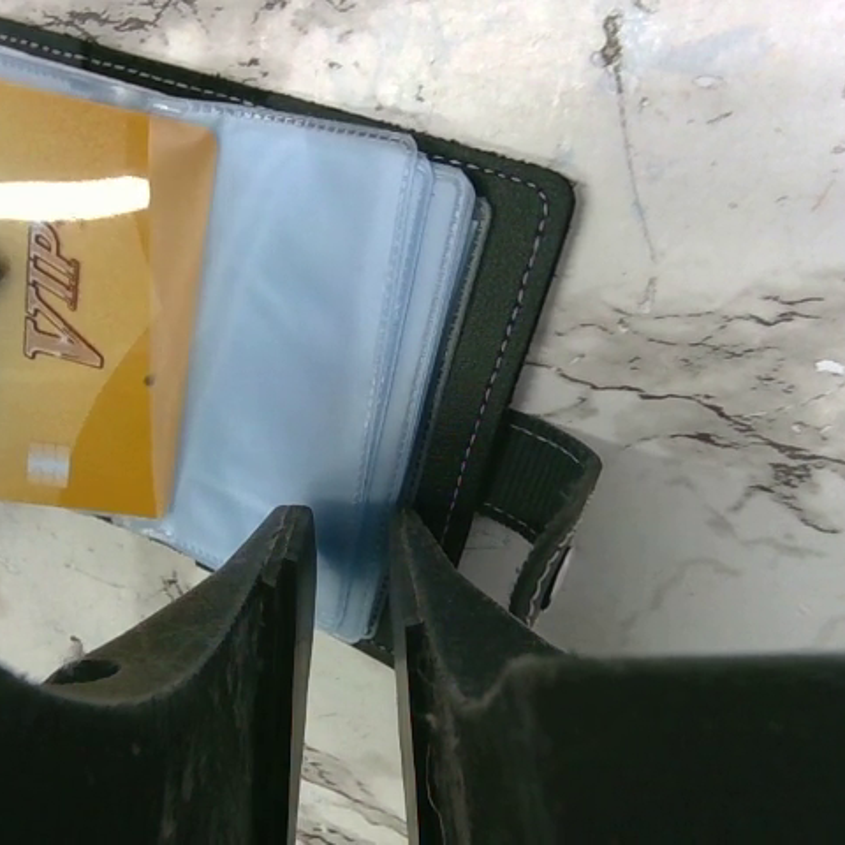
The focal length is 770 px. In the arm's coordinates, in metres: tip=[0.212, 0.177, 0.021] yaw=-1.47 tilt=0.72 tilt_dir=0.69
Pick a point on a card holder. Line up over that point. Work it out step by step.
Card holder: at (504, 467)
Going straight down, the gripper lands at: (349, 522)
Error right in the picture ~ 0.029 m
Error up in the picture ~ 0.014 m
Picture right, in the arm's axes = (cos(yaw), sin(yaw)) = (cos(-1.47), sin(-1.47)) = (0.101, -0.995)
Picture up, in the arm's axes = (-sin(yaw), cos(yaw)) = (0.995, 0.101)
Move = error right * picture right + error up * picture up = 0.029 * (0.101, -0.995) + 0.014 * (0.995, 0.101) = (0.017, -0.027) m
Target = tip + move = (0.212, 0.177) + (0.017, -0.027) = (0.229, 0.150) m
Length of the move = sqrt(0.017**2 + (-0.027)**2) = 0.032 m
Lined up already (within 0.02 m)? 0.032 >= 0.02, so no
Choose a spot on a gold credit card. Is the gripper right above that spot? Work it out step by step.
Gold credit card: at (67, 176)
Going straight down, the gripper lands at: (349, 522)
Error right in the picture ~ -0.055 m
Error up in the picture ~ 0.066 m
Picture right, in the arm's axes = (cos(yaw), sin(yaw)) = (cos(-1.47), sin(-1.47)) = (0.101, -0.995)
Picture up, in the arm's axes = (-sin(yaw), cos(yaw)) = (0.995, 0.101)
Move = error right * picture right + error up * picture up = -0.055 * (0.101, -0.995) + 0.066 * (0.995, 0.101) = (0.060, 0.061) m
Target = tip + move = (0.212, 0.177) + (0.060, 0.061) = (0.272, 0.238) m
Length of the move = sqrt(0.060**2 + 0.061**2) = 0.086 m
Lined up (within 0.02 m)? 0.086 >= 0.02, so no
